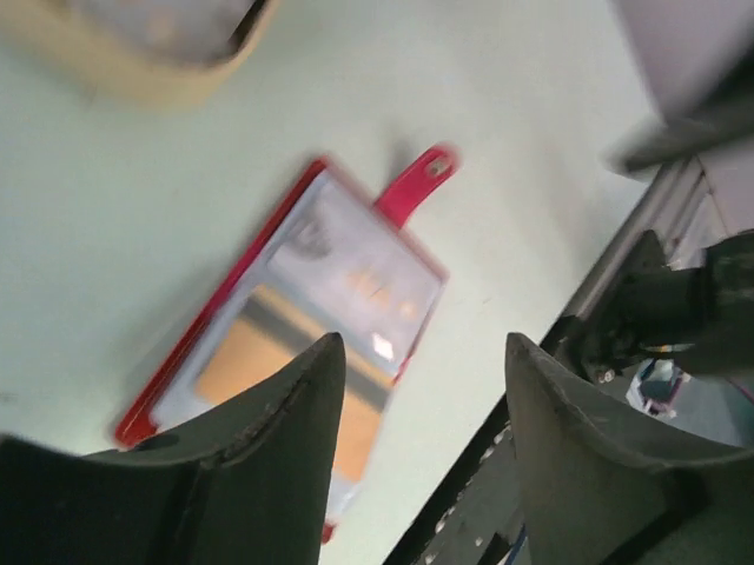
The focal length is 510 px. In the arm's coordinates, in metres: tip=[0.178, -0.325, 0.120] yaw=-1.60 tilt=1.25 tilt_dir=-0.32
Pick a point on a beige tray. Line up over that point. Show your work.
Beige tray: pixel (164, 85)
Where the gripper would land: (270, 371)
Gap right in the picture: about -0.066 m
Gap up in the picture: about 0.097 m
Picture right, in the arm's axes = (cos(yaw), sin(yaw)) = (cos(-1.60), sin(-1.60)) = (-0.029, -1.000)
Picture up, in the arm's axes = (-sin(yaw), cos(yaw)) = (1.000, -0.029)
Move = gap right * picture right + gap up * picture up = -0.066 * (-0.029, -1.000) + 0.097 * (1.000, -0.029) = (0.099, 0.063) m
New position = tip + move = (0.178, -0.325) + (0.099, 0.063) = (0.277, -0.262) m
Length of the move = sqrt(0.099^2 + 0.063^2) = 0.117 m
Lined up already (within 0.02 m)? 0.117 >= 0.02, so no
